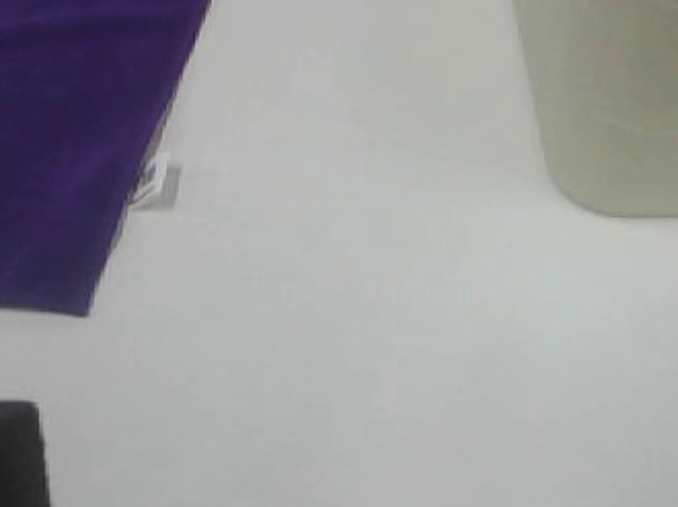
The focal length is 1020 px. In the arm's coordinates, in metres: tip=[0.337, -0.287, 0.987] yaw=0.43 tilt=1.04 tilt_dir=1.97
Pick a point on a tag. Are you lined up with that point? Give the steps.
Tag: pixel (157, 183)
Going straight down, the gripper lands: below the image
Offset right in the image ≈ -0.096 m
Offset up in the image ≈ 0.232 m
Image right, in the arm's axes = (cos(yaw), sin(yaw)) = (cos(0.43), sin(0.43)) = (0.909, 0.417)
Image up, in the arm's axes = (-sin(yaw), cos(yaw)) = (-0.417, 0.909)
Move = offset right × image right + offset up × image up = -0.096 × (0.909, 0.417) + 0.232 × (-0.417, 0.909) = (-0.184, 0.171) m
Target = tip + move = (0.337, -0.287) + (-0.184, 0.171) = (0.153, -0.116) m
Length of the move = √((-0.184)² + 0.171²) = 0.251 m
Lined up (within 0.02 m)? 0.251 ≥ 0.02, so no
